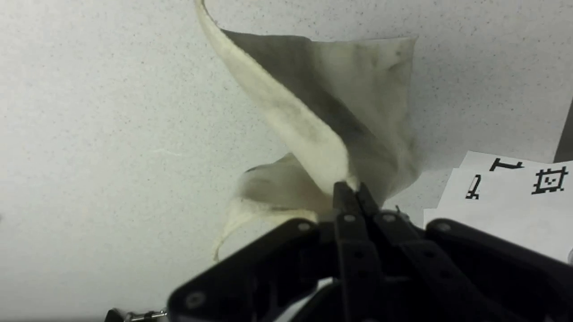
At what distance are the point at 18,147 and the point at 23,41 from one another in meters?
0.161

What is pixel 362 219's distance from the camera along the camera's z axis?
0.415 ft

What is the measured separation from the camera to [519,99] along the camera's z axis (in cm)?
38.8

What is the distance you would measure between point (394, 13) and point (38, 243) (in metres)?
0.658

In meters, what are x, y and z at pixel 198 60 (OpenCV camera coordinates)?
(-0.104, -0.117, 0.380)

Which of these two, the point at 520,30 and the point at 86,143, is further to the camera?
the point at 86,143

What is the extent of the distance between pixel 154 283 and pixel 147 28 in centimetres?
46.2

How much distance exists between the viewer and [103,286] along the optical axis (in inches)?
24.67

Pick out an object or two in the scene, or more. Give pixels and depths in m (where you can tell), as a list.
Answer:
- speckled table (111,134): 0.440 m
- cloth (309,120)

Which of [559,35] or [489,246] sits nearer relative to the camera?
[489,246]

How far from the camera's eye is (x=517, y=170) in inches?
17.40

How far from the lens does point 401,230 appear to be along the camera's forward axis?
119 millimetres

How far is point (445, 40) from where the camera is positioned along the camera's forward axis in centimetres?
35.6

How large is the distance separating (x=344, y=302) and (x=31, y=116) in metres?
0.509

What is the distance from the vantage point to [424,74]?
37.6 cm

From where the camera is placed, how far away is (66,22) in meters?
0.366

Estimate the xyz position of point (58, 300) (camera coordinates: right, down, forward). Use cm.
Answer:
(-45.9, 27.8, 65.7)

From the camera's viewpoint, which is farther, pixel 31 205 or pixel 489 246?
pixel 31 205
